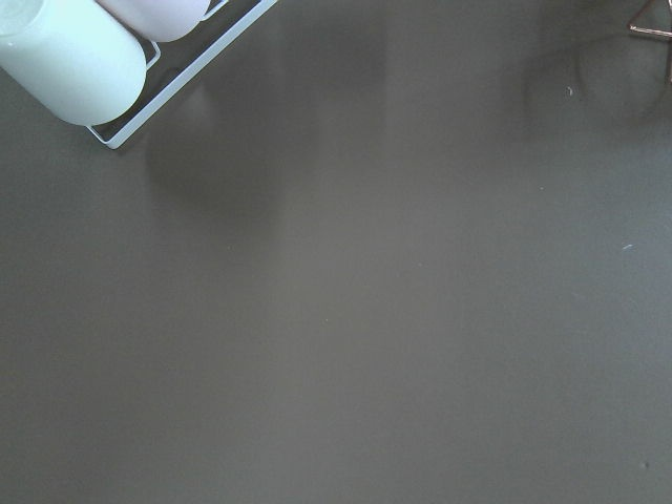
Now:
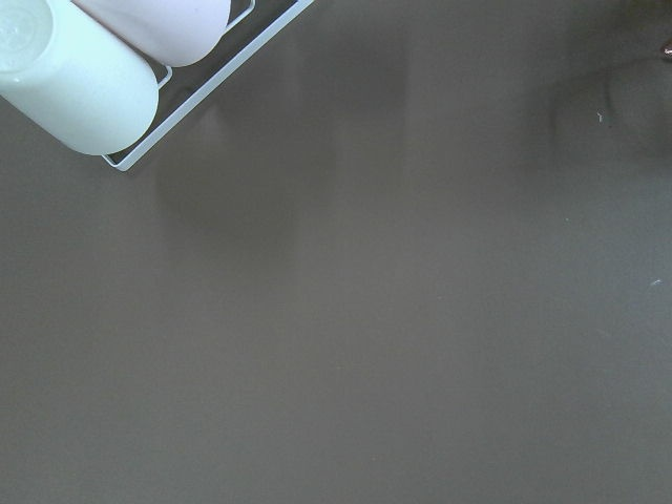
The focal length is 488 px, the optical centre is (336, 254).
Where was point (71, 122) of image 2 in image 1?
[62, 89]
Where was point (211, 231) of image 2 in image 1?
[199, 205]
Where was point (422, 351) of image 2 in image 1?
[404, 316]
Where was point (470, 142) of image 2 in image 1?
[447, 116]
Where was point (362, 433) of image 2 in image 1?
[348, 396]
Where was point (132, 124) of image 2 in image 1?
[120, 95]
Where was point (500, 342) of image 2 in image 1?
[479, 307]
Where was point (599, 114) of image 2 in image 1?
[569, 89]
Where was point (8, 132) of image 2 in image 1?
[2, 114]
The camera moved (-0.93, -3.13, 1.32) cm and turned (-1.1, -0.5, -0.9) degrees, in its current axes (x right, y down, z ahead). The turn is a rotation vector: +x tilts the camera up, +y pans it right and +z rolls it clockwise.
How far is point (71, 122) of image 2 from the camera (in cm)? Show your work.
Same point in image 1: (62, 89)
Lens distortion: small
Corrected for the turn = (62, 89) rotated by (1.1, 0.5, 0.9) degrees = (68, 75)
Shift in y = 75 - 122 = -47 px
Pixels from centre = 75 - 254 = -179 px
Depth = (focal length · move down - pixels from centre · move ahead) / shift = (488 · (-3.13) - (-179) · 1.32) / (-47) = (-1527.44 - (-236.28)) / (-47) = -1291.16 / (-47) = 27.5 cm
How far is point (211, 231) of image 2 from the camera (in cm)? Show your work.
Same point in image 1: (199, 205)
Lens distortion: small
Corrected for the turn = (199, 205) rotated by (1.1, 0.5, 0.9) degrees = (204, 194)
Shift in y = 194 - 231 = -37 px
Pixels from centre = 194 - 254 = -60 px
Depth = (focal length · move down - pixels from centre · move ahead) / shift = (488 · (-3.13) - (-60) · 1.32) / (-37) = (-1527.44 - (-79.2)) / (-37) = -1448.24 / (-37) = 39.1 cm
